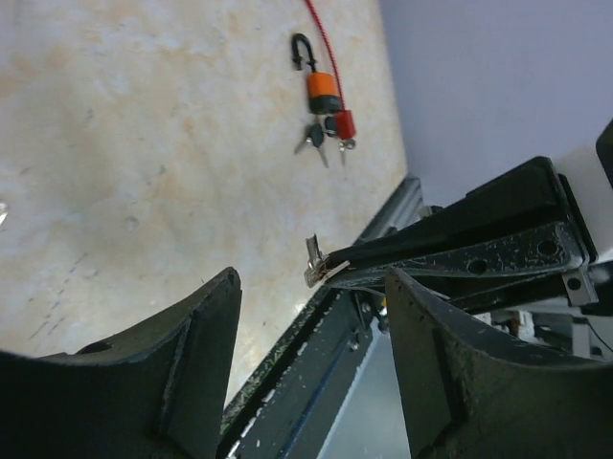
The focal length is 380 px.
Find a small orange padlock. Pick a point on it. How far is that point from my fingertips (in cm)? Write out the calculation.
Where the fingertips would meet: at (313, 278), depth ≈ 14.9 cm
Small orange padlock: at (324, 99), depth ≈ 41.2 cm
Ahead = object depth − fingertip depth = 41.2 − 14.9 = 26.3 cm
Right of the fingertips ≈ 1.3 cm
Down from the fingertips ≈ -16.3 cm
Straight-line distance = √(ahead² + right² + down²) = √(26.3² + 1.3² + (-16.3)²) = 31.0 cm
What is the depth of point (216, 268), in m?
0.290
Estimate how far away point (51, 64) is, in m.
0.192
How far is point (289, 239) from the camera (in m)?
0.378
